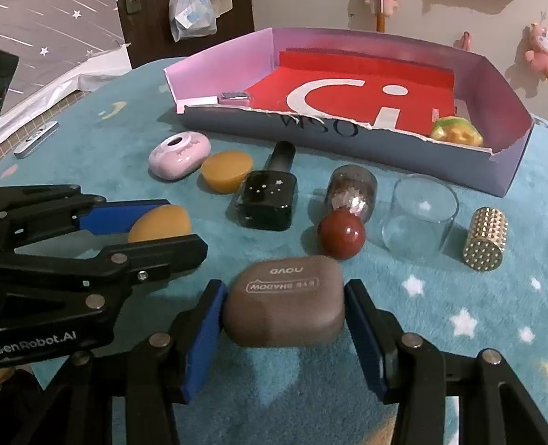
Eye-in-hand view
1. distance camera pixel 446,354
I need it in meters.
0.071 m.
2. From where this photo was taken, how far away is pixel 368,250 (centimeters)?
15.2 cm.
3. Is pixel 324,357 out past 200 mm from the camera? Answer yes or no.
No.
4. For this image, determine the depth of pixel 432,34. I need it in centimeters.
88.4 cm.
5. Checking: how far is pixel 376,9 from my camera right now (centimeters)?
85.6 cm.
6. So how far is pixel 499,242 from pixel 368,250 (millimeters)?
76 mm.
